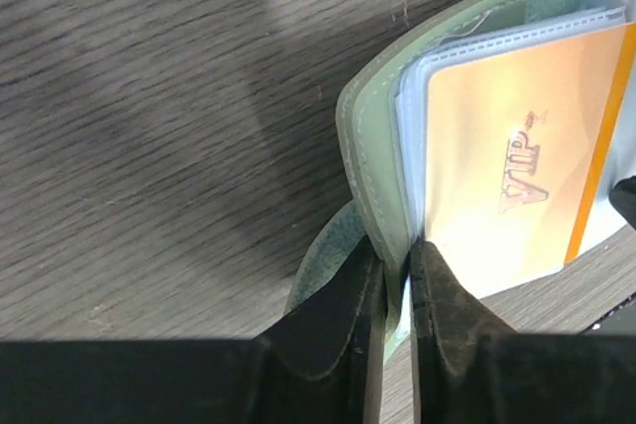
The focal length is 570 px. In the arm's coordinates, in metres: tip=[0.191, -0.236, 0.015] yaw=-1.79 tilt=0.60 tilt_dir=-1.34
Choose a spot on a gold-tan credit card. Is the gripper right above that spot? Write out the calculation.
Gold-tan credit card: at (521, 104)
Where the gripper would land: (380, 234)
Gap right in the image ≈ 0.029 m
Gap up in the image ≈ 0.040 m
Image right, in the arm's axes = (cos(yaw), sin(yaw)) = (cos(-1.79), sin(-1.79)) = (-0.217, -0.976)
Image up, in the arm's axes = (-sin(yaw), cos(yaw)) = (0.976, -0.217)
Move = gap right · image right + gap up · image up = 0.029 · (-0.217, -0.976) + 0.040 · (0.976, -0.217) = (0.033, -0.037) m
New position = tip + move = (0.191, -0.236) + (0.033, -0.037) = (0.224, -0.273) m
Length of the move = √(0.033² + (-0.037)²) = 0.050 m
Lined up (within 0.02 m)? 0.050 ≥ 0.02, so no
